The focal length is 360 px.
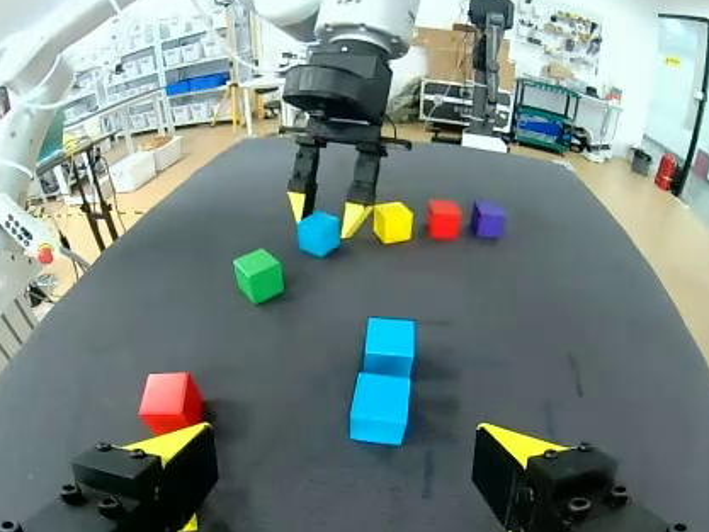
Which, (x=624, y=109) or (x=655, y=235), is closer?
(x=655, y=235)

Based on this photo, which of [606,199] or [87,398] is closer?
[87,398]

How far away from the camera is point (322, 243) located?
34.0cm

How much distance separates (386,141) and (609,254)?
0.302 meters

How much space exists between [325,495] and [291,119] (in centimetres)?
311.3

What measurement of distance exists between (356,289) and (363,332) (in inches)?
1.98

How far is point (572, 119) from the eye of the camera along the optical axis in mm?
3402

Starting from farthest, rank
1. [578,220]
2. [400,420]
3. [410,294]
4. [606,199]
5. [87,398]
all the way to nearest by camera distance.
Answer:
[606,199] > [578,220] > [410,294] > [87,398] > [400,420]

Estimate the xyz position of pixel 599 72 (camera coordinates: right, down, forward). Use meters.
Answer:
(3.047, -2.571, 3.280)

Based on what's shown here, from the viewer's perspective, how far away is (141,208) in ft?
7.619

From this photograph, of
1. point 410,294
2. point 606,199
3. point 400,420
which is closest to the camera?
point 400,420

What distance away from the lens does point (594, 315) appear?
277 millimetres

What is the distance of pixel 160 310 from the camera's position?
28.3 centimetres

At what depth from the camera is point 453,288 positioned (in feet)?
1.007

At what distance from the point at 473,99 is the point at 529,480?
9.031 ft

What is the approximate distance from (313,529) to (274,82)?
2.393m

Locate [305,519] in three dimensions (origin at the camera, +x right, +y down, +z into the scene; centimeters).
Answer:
(-2.6, 13.0, 15.1)

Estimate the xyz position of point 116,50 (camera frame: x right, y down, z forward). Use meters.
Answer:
(-3.385, -3.239, 3.634)

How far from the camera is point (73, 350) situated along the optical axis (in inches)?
9.36

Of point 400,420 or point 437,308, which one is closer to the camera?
point 400,420

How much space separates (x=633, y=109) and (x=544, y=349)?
205.44 inches

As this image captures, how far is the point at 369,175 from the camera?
0.332 meters

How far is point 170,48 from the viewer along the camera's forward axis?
3669 mm
